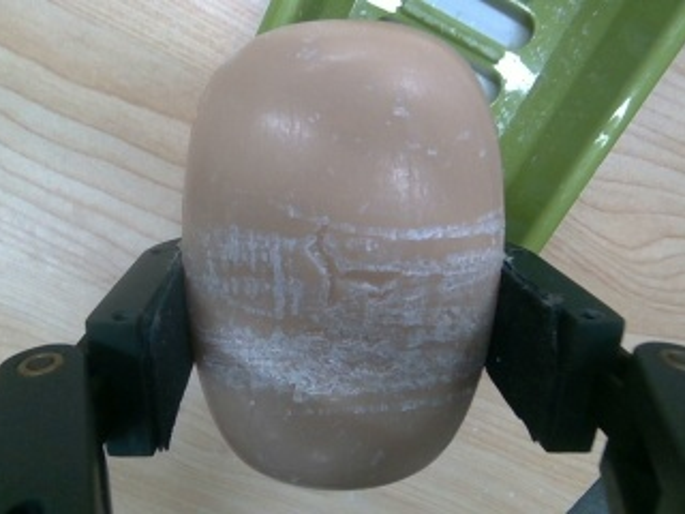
Checking pixel x=317, y=294 against the green soap dish seen at x=549, y=106, the one with less depth is pixel x=317, y=294.
A string stretched from pixel x=300, y=153 to the green soap dish seen at x=549, y=106 would measure 11 cm.
The camera sees pixel x=125, y=193 at a depth of 16 cm.
Measured point to point, pixel x=317, y=294 and pixel x=165, y=43 are 11 cm apart.
Seen from the camera, pixel x=300, y=153 lies at a depth of 6 cm.
Between pixel x=125, y=262 and pixel x=165, y=43, the lens is nearest to pixel x=165, y=43.
Of the pair pixel x=116, y=135 and pixel x=73, y=369, the one farther out is pixel x=116, y=135.
